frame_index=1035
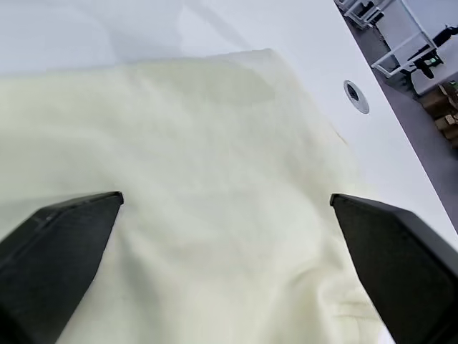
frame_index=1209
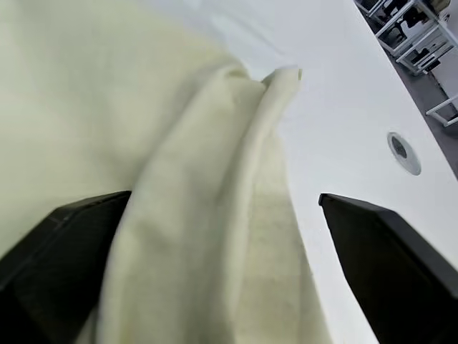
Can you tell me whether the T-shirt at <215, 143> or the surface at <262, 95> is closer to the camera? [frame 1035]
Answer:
The T-shirt at <215, 143>.
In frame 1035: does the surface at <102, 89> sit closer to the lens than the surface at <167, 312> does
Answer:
Nope.
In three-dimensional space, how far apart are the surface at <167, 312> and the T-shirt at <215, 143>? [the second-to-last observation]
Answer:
94 millimeters.
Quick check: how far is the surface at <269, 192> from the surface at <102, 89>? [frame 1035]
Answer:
113 millimeters.
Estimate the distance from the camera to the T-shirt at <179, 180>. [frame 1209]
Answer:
94 millimeters.
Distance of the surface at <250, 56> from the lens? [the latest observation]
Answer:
185 millimeters.
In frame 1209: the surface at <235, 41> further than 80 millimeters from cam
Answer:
Yep.
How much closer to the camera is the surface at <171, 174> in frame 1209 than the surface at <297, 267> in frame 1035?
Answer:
42 millimeters.
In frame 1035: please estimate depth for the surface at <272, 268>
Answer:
125 millimeters.
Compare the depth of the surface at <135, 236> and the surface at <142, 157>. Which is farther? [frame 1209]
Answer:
The surface at <142, 157>.
